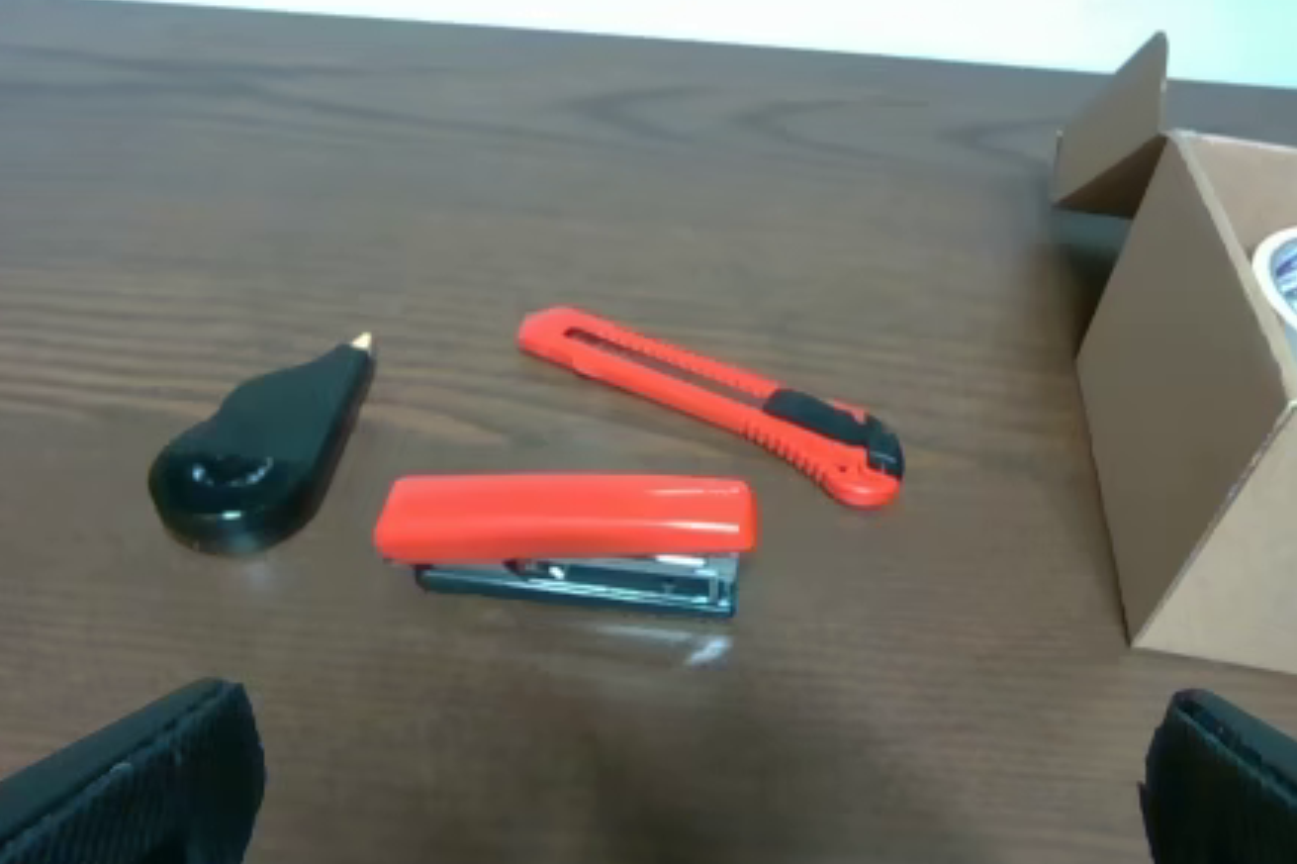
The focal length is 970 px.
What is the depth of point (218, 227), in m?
0.405
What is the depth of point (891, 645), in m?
0.275
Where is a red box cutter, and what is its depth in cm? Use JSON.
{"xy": [826, 437], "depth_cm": 31.9}
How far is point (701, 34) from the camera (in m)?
0.589
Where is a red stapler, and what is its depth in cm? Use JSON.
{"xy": [556, 535], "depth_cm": 25.6}
